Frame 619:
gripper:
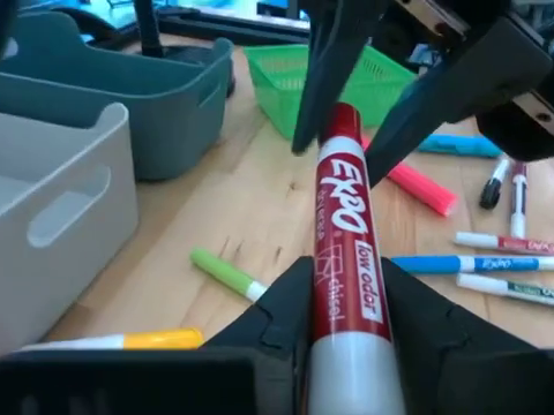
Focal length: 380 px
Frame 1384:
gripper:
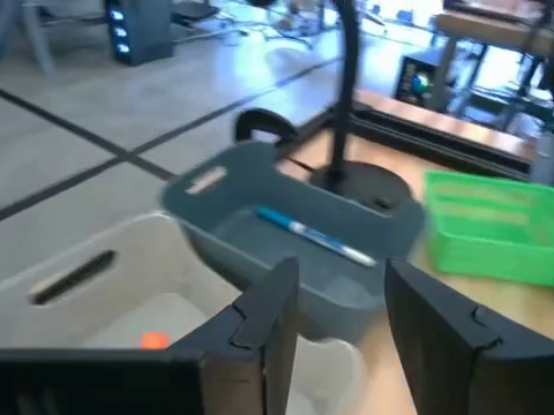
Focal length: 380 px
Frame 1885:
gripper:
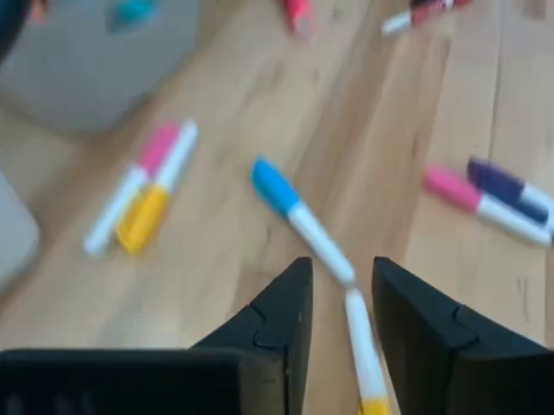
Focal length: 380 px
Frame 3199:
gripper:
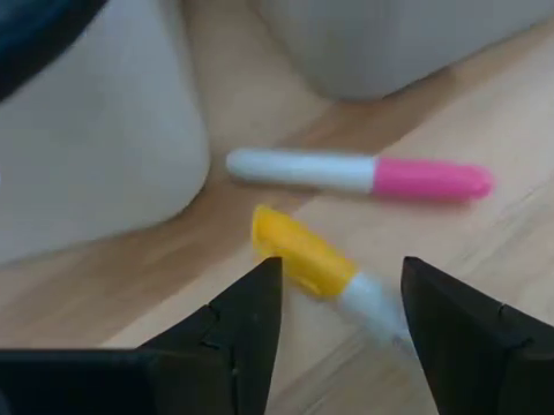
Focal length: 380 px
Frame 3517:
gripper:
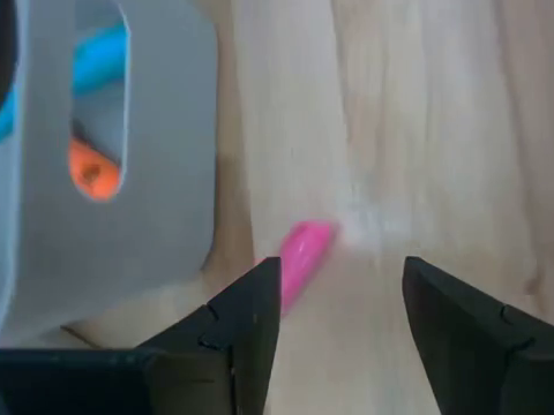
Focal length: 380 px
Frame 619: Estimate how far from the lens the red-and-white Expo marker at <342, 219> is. Roughly 10 cm from the viewpoint.
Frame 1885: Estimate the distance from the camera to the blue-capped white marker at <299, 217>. 21 cm, roughly.
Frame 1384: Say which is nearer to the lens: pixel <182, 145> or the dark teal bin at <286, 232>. Going with the dark teal bin at <286, 232>.
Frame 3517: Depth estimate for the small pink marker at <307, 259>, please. 14 cm, roughly.
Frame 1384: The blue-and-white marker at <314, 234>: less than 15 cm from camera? No.
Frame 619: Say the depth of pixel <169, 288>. 23 cm from the camera.
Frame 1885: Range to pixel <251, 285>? I'd estimate 20 cm.
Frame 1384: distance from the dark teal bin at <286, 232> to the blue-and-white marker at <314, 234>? Somewhere around 3 cm.
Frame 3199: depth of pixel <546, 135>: Looks like 13 cm.
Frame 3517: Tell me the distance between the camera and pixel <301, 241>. About 14 cm.
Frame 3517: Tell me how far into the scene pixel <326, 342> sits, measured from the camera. The depth is 14 cm.
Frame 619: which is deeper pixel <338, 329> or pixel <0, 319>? The more distant is pixel <0, 319>.
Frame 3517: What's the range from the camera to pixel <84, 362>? 4 cm.
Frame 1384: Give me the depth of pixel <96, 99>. 257 cm.
